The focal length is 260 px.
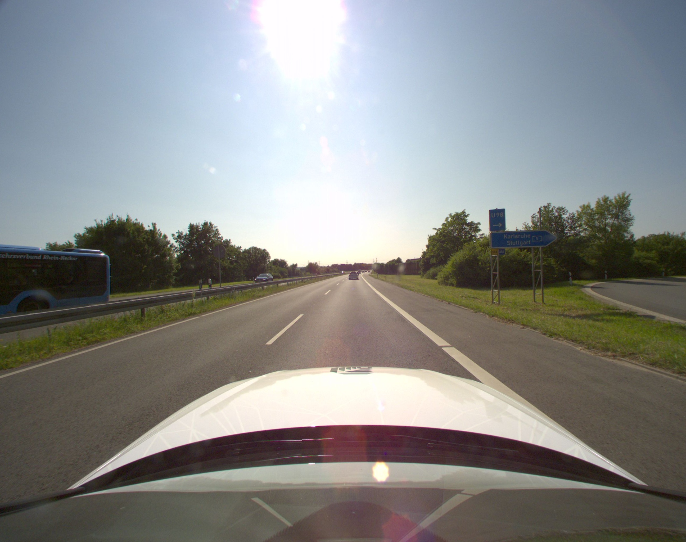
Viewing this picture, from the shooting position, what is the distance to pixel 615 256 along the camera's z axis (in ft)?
115

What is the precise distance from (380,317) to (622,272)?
4860cm

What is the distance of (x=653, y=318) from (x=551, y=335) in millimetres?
4708

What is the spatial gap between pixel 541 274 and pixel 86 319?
87.1ft

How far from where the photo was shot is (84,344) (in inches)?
233

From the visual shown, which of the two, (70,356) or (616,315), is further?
(616,315)

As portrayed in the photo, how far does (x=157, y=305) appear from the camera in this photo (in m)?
8.98

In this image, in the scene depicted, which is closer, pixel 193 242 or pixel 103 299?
pixel 103 299

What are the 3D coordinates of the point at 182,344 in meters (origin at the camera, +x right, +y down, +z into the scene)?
(-3.66, 1.63, 5.69)

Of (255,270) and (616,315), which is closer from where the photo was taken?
(616,315)

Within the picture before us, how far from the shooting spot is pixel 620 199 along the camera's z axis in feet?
116

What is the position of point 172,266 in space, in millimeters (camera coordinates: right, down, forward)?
(-25932, -440, 38030)

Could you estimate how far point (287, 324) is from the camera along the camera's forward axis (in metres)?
7.73

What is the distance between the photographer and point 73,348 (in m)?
5.84

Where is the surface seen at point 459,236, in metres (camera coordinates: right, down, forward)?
(14.98, -4.29, 34.31)

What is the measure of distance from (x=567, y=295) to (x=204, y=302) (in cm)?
1831

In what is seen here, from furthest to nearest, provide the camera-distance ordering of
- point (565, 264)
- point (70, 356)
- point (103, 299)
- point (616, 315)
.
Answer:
point (565, 264) > point (103, 299) > point (616, 315) > point (70, 356)

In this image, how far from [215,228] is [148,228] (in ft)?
47.5

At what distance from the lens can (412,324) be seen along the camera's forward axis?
742cm

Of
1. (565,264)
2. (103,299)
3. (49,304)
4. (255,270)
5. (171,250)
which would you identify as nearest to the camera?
(49,304)

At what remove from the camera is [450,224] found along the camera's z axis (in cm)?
2983

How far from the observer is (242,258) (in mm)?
62419

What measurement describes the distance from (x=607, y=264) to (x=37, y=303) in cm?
5341
